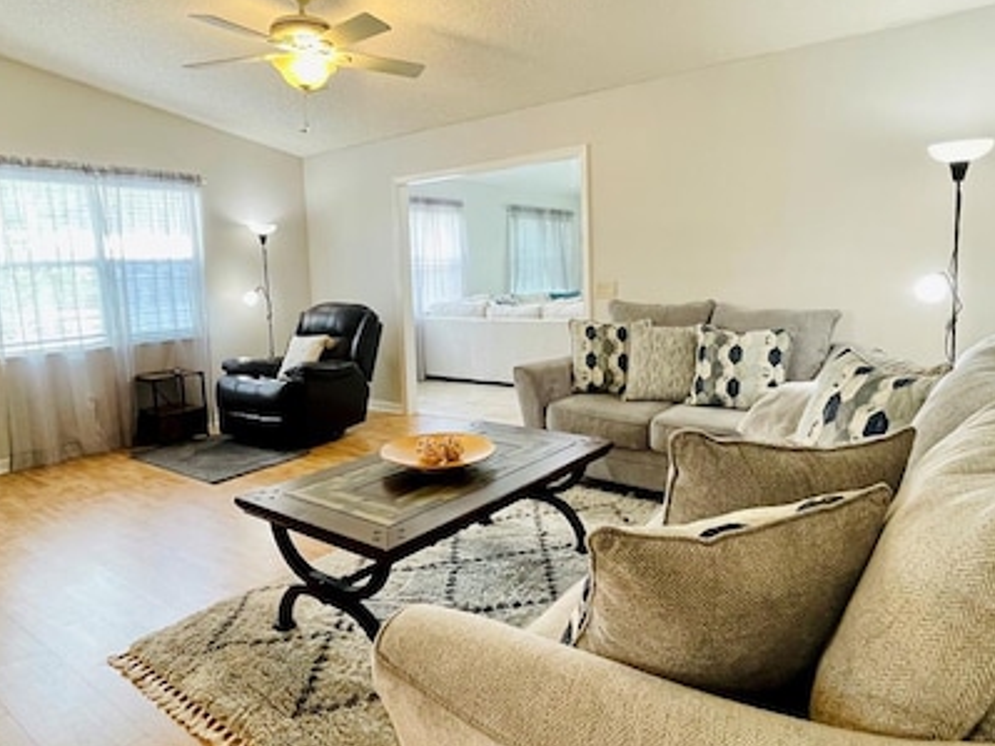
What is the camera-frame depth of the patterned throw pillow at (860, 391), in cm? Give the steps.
Edges: (792, 440), (946, 370)
True size parallel to the image plane ≈ 45.8 cm
Apparent size = √((946 − 792)² + (440 − 370)²) = 169 px
Focal length ≈ 650 px
Distance = focal length × true size / apparent size = 650 × 45.8 / 169 = 176.2 cm
